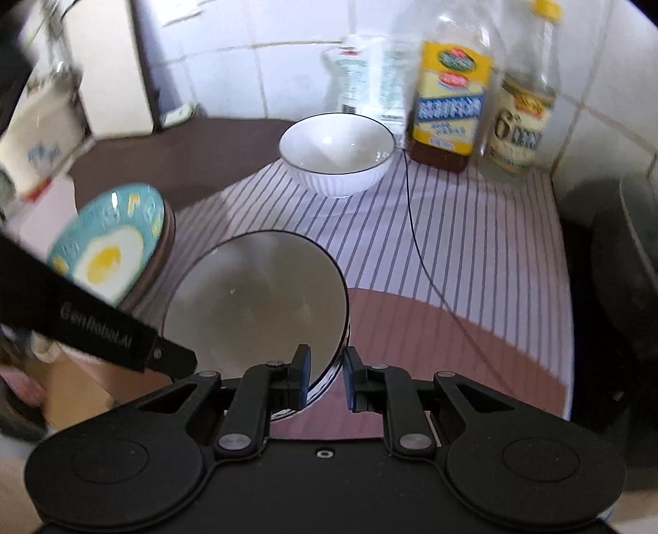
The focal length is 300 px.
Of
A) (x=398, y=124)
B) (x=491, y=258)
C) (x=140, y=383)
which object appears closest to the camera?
(x=140, y=383)

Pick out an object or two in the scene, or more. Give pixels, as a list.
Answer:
- white jug (37, 136)
- thin black cable (417, 247)

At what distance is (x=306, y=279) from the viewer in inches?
6.68

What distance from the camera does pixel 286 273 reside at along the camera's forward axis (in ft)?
0.580

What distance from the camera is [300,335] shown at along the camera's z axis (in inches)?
6.48

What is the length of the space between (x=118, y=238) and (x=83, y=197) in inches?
8.94

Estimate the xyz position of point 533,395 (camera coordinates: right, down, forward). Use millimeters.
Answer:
(171, 91, 196)

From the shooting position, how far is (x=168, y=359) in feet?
0.429

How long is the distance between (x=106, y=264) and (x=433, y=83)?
0.393 metres

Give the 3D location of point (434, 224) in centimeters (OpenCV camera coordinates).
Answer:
(11.0, -6.0, 29.1)

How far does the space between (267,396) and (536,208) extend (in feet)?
1.209

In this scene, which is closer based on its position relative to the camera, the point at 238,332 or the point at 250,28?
the point at 238,332

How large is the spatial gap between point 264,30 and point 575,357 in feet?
1.759

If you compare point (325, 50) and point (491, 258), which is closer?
point (491, 258)

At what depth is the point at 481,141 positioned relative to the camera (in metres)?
0.315

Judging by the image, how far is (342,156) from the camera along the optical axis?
0.322 meters

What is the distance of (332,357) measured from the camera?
0.136 metres

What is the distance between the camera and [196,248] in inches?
11.65
